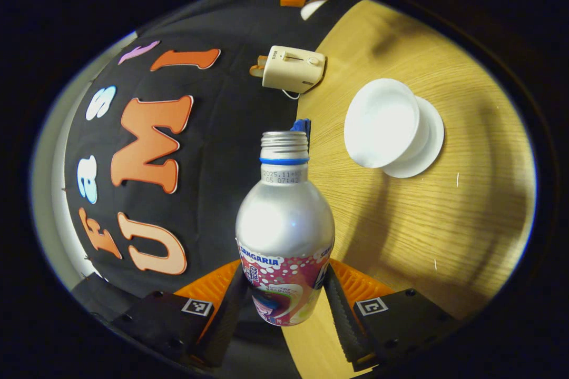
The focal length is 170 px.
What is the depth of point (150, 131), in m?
0.433
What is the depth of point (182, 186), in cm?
51.8
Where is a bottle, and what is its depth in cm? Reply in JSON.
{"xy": [284, 228], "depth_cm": 8.4}
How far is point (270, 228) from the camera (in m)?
0.085
